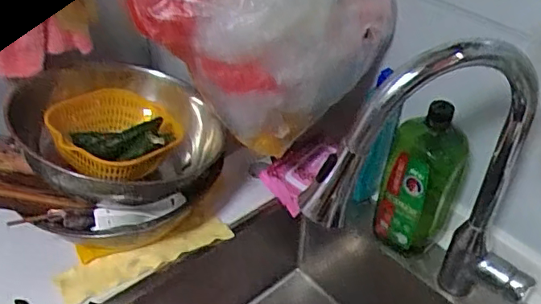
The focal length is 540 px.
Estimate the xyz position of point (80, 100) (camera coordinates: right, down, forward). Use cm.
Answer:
(-31.0, -8.5, 88.0)

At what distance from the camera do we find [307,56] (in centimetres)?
66.0

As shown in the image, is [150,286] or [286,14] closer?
[286,14]

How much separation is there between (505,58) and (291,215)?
46.4 centimetres

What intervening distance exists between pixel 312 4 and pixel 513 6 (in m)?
0.407

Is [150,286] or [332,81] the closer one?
[332,81]

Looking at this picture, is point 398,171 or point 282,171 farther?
point 282,171

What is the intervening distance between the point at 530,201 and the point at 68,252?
0.646m

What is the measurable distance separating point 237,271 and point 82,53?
0.449 metres

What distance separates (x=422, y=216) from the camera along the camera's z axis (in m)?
0.792

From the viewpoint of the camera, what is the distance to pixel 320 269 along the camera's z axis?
1029mm

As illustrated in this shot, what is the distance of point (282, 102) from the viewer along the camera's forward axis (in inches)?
27.46

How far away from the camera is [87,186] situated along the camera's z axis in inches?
27.56

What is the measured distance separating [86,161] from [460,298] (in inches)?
22.03

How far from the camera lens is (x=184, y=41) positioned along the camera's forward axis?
62.7cm

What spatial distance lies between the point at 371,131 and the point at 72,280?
19.55 inches

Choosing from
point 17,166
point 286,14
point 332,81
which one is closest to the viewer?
point 286,14

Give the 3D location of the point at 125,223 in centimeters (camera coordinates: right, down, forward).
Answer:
(-20.2, 10.0, 75.5)

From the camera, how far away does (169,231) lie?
0.823 metres

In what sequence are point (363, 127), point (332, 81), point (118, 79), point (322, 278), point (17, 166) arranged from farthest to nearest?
point (322, 278) > point (118, 79) > point (17, 166) > point (332, 81) > point (363, 127)

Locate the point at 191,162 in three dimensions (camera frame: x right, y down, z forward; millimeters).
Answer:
(-128, 16, 870)

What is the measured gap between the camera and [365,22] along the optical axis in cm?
73.9

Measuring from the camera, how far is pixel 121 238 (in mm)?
799
